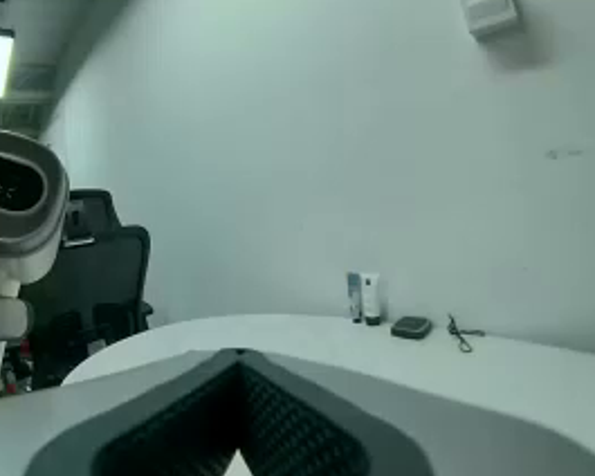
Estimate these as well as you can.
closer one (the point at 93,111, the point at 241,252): the point at 241,252
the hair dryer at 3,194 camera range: 145 mm
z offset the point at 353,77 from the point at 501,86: 180 mm
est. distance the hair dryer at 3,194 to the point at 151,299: 1580 mm
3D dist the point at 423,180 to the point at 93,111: 2166 mm
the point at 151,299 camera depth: 1586 mm
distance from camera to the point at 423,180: 656 mm
